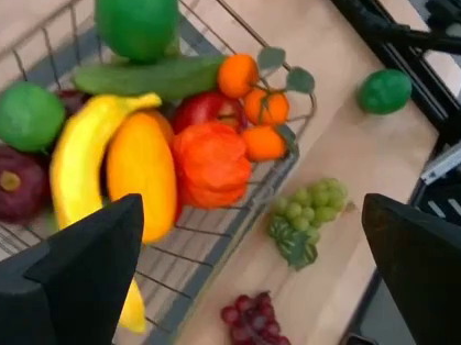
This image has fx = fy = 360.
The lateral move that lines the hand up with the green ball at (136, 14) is 0.072 metres left.
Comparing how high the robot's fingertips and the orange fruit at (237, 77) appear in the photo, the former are lower.
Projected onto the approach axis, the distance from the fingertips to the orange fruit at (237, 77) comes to 0.245 metres.
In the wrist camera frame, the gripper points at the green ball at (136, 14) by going up.
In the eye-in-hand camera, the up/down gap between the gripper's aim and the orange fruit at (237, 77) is 0.005 metres up.
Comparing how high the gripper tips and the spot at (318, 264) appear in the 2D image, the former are higher.
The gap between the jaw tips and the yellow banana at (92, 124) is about 0.196 metres.
